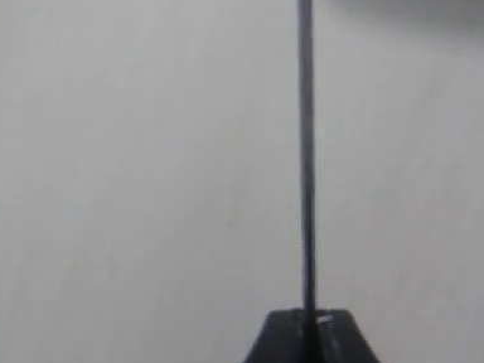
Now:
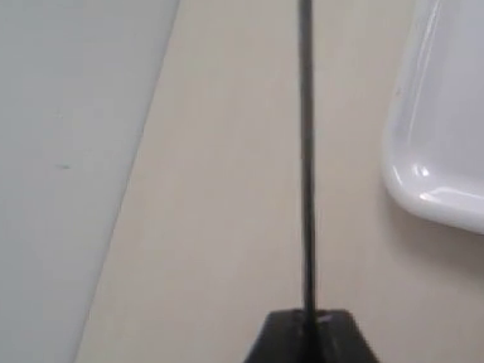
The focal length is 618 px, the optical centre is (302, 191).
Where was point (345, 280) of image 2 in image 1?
[270, 45]
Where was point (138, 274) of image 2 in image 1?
[17, 65]
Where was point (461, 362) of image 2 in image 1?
[399, 116]
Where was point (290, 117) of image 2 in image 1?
out of view
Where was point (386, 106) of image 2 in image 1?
out of view
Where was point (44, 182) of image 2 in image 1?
out of view
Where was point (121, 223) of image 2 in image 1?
out of view
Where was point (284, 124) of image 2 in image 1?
out of view
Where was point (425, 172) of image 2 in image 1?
out of view
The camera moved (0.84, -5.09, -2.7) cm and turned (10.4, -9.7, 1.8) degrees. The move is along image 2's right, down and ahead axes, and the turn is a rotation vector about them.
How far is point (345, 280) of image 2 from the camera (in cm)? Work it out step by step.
Same point in image 1: (270, 45)
Lens distortion: small
Corrected for the turn = (270, 45) rotated by (-10.4, 9.7, -1.8) degrees = (372, 159)
Disparity in y = 159 - 280 = -121 px
Pixels from centre = 159 - 191 = -32 px
Depth = (focal length * move down - pixels from centre * move ahead) / disparity = (618 * (-5.09) - (-32) * (-2.7)) / (-121) = (-3145.62 - 86.4) / (-121) = -3232.02 / (-121) = 26.7 cm
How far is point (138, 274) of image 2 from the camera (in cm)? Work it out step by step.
Same point in image 1: (17, 65)
Lens distortion: small
Corrected for the turn = (17, 65) rotated by (-10.4, 9.7, -1.8) degrees = (138, 190)
Disparity in y = 190 - 274 = -84 px
Pixels from centre = 190 - 191 = -1 px
Depth = (focal length * move down - pixels from centre * move ahead) / disparity = (618 * (-5.09) - (-1) * (-2.7)) / (-84) = (-3145.62 - 2.7) / (-84) = -3148.32 / (-84) = 37.5 cm
